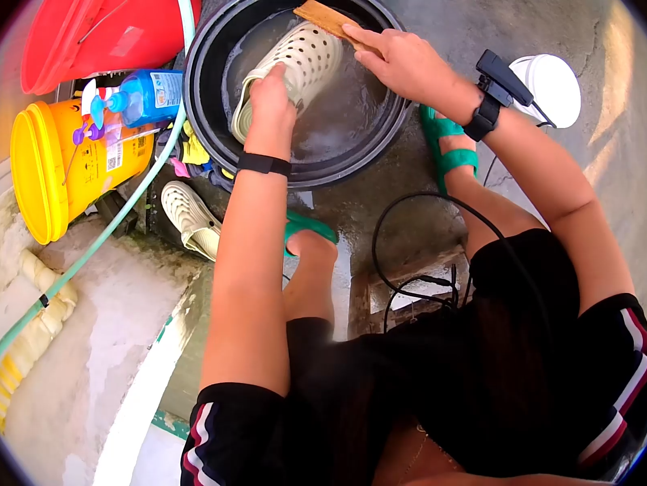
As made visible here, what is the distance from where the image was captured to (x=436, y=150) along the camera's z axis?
518 millimetres

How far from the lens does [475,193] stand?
0.390 metres

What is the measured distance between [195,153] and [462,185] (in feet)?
1.804

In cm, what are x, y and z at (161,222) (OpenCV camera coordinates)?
(-54.5, -6.7, 70.8)

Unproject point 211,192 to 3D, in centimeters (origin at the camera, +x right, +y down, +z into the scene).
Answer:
(-31.5, -14.1, 63.9)

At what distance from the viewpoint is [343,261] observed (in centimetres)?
75.9

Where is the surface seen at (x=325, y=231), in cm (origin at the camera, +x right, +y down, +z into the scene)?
(0.4, -3.2, 68.9)

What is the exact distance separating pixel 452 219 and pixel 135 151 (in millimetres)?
891

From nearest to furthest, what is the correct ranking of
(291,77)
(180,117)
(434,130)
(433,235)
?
1. (291,77)
2. (180,117)
3. (434,130)
4. (433,235)

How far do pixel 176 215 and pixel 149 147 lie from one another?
214 mm

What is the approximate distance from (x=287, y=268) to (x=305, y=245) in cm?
18.8

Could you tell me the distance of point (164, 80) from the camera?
322mm

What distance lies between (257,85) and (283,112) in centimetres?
6.8

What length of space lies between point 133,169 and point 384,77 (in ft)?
2.116

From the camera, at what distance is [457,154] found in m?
0.452

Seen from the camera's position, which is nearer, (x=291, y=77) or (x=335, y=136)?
(x=291, y=77)

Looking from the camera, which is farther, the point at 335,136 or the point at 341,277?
the point at 341,277

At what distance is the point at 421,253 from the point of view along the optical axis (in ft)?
2.352

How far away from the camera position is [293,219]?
63.0cm

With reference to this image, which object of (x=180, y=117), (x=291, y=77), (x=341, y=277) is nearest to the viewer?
(x=291, y=77)

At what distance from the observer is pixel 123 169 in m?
0.458

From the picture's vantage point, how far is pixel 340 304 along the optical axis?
832mm
